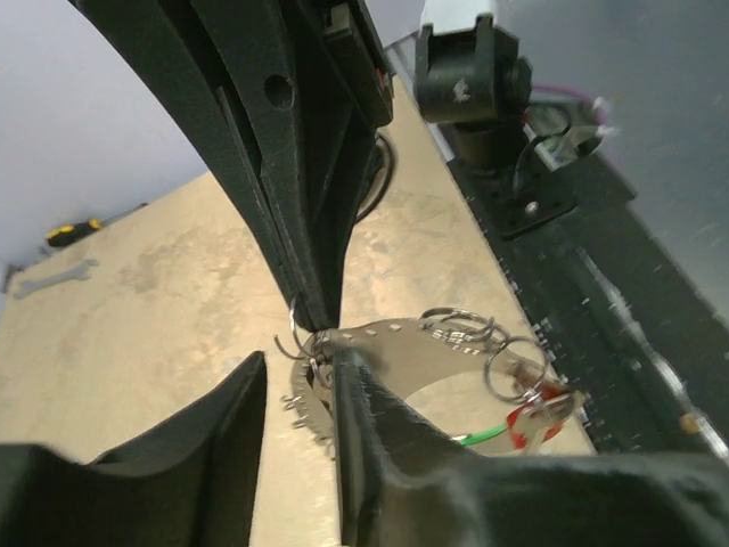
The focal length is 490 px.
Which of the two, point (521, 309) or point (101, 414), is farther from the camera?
point (101, 414)

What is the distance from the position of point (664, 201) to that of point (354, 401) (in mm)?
403

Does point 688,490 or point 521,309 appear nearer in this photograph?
point 688,490

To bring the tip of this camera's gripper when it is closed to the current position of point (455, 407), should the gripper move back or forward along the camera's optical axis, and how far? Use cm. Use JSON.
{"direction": "forward", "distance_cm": 24.0}

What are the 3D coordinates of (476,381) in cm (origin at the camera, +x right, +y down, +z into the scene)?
(8.8, 8.5, 39.3)

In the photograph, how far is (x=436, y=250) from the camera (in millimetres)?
478

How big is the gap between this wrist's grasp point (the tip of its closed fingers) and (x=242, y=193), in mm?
55

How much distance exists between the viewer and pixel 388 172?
564 millimetres

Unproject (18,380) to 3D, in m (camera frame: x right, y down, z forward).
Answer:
(-0.461, 0.142, 0.616)

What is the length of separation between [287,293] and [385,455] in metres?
0.10

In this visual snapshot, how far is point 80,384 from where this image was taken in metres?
0.57

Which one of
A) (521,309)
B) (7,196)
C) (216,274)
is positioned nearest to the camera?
(521,309)

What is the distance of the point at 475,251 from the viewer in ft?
1.51

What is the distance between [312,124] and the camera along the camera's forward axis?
164mm

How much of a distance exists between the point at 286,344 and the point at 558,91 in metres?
0.39

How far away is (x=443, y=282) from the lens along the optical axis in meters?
0.46

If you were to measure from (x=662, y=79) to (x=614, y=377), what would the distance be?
30.8cm

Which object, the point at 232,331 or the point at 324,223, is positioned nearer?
the point at 324,223

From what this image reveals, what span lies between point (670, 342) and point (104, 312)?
0.62m

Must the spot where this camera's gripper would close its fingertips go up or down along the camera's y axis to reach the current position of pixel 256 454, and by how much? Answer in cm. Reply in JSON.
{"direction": "down", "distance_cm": 1.8}

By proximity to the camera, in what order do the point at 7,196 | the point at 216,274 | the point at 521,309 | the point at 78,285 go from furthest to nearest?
the point at 7,196 > the point at 78,285 > the point at 216,274 > the point at 521,309

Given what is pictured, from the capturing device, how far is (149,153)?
0.74 metres

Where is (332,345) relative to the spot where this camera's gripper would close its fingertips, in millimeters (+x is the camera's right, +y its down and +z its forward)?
(6, -1, 21)

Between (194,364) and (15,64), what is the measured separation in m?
0.46

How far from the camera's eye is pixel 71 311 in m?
0.66

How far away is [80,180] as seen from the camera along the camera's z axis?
0.74 meters

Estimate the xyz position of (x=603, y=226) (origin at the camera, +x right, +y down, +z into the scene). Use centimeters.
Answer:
(19.8, -3.9, 42.0)
